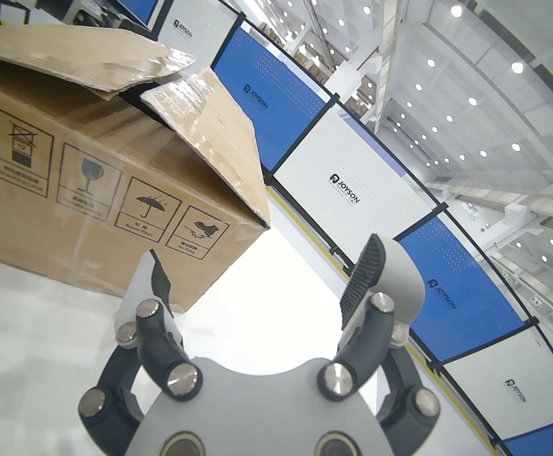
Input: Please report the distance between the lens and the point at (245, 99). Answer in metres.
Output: 2.498 metres
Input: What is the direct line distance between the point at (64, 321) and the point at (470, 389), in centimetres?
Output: 366.3 centimetres
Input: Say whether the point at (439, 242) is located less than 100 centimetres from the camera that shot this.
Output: no
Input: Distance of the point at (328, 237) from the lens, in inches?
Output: 100.0 inches
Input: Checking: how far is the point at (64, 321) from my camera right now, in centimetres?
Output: 18.3 centimetres
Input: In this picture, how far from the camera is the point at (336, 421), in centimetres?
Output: 4.9 centimetres
